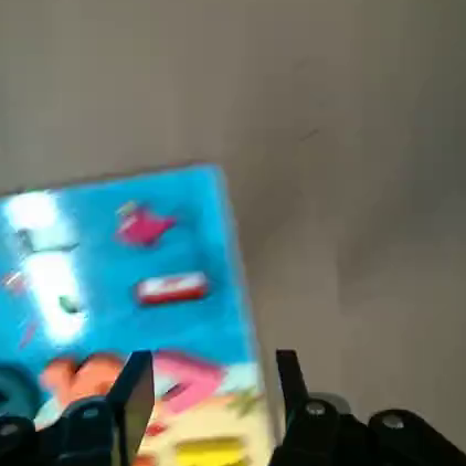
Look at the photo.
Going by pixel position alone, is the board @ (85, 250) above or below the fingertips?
Above.
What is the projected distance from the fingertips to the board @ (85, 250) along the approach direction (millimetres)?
36 mm.
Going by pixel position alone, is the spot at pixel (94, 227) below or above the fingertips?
Above.
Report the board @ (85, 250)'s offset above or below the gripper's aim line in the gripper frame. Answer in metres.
0.036 m up.
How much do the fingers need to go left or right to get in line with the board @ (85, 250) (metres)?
0.060 m left.
